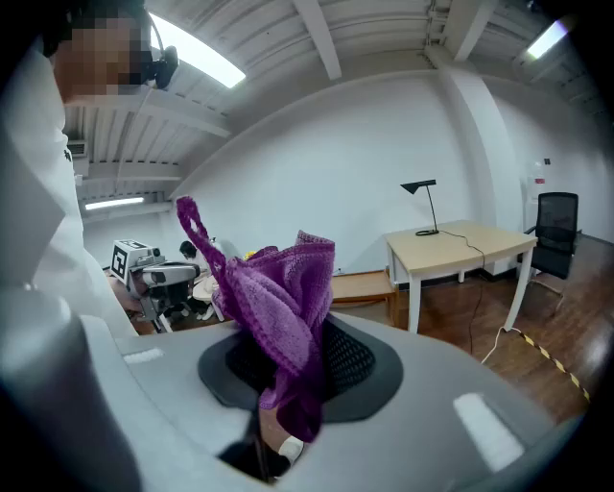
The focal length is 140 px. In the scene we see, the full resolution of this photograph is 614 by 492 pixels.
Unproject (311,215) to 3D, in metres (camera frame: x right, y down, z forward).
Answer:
(0.041, -0.299, 1.729)

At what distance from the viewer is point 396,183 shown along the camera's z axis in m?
1.307

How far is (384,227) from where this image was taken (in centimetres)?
144.2

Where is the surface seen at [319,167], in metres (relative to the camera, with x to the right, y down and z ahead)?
(0.140, -0.849, 1.576)

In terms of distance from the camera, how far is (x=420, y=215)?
1272 millimetres

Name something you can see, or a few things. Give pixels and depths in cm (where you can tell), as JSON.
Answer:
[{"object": "low wooden shelf", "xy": [361, 286], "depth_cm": 74.0}, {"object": "purple knitted cloth", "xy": [282, 308]}]

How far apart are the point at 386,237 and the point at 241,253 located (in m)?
2.109

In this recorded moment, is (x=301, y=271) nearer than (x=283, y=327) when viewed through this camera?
No

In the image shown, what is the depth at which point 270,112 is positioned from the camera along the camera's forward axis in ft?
4.918

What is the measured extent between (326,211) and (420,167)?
3.761ft

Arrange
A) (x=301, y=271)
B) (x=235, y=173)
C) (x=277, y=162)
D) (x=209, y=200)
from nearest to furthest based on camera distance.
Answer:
(x=301, y=271) < (x=277, y=162) < (x=235, y=173) < (x=209, y=200)

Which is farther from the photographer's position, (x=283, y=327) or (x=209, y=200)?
(x=209, y=200)

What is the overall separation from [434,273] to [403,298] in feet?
3.369

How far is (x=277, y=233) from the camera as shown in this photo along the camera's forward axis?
1940 millimetres

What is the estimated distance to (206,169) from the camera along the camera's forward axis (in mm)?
2226

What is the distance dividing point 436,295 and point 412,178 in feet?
4.138

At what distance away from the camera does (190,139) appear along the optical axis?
1728 mm

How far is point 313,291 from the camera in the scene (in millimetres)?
92
